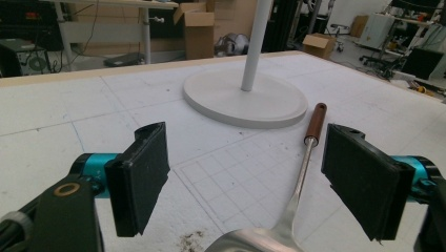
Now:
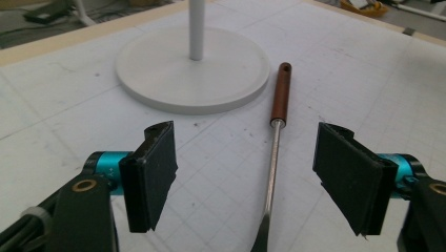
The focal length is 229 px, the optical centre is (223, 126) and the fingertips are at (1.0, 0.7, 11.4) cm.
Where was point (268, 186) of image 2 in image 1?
[298, 183]
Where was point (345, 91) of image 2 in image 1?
[376, 134]
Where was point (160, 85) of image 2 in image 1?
[216, 102]
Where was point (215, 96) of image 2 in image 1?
[259, 115]
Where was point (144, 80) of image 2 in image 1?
[203, 97]
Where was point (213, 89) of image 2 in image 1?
[257, 111]
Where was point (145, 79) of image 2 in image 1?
[205, 96]
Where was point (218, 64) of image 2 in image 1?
[263, 96]
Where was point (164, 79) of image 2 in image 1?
[219, 98]
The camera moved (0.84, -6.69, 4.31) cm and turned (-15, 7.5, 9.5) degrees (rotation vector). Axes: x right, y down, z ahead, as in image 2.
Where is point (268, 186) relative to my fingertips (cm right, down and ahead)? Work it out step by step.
Same point in image 1: (298, 183)
Lens distortion: small
With the camera's turn undone = (298, 183) rotated by (15, -7.5, -9.5) degrees = (268, 111)
Shift in y = 111 − 186 = -75 px
Pixels from centre = 111 − 126 = -15 px
Depth = (focal length × move down − pixels from centre × move ahead) ÷ shift = (229 × (-6.69) − (-15) × 4.31) ÷ (-75) = (-1532.01 − (-64.65)) ÷ (-75) = -1467.36 ÷ (-75) = 19.6 cm
Right of the camera = (x − centre x) × depth ÷ focal length = (268 − 223) × 19.6 ÷ 229 = 3.9 cm
Down from the camera = (y − centre y) × depth ÷ focal length = (186 − 126) × 19.6 ÷ 229 = 5.1 cm
Offset = (right, down, depth) − fingertips = (3.9, 5.1, 19.6) − (1.0, 0.7, 11.4) = (2.9, 4.4, 8.2) cm
Between the fingers? no
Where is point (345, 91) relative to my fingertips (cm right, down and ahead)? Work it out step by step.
Same point in image 1: (376, 134)
Lens distortion: small
With the camera's turn undone = (376, 134) rotated by (15, -7.5, -9.5) degrees = (335, 53)
Shift in y = 53 − 91 = -38 px
Pixels from centre = 53 − 126 = -73 px
Depth = (focal length × move down − pixels from centre × move ahead) ÷ shift = (229 × (-6.69) − (-73) × 4.31) ÷ (-38) = (-1532.01 − (-314.63)) ÷ (-38) = -1217.38 ÷ (-38) = 32.0 cm
Right of the camera ≈ 17.2 cm
Down from the camera ≈ -4.8 cm
Offset = (right, down, depth) − fingertips = (17.2, -4.8, 32.0) − (1.0, 0.7, 11.4) = (16.2, -5.5, 20.6) cm
Between the fingers? no
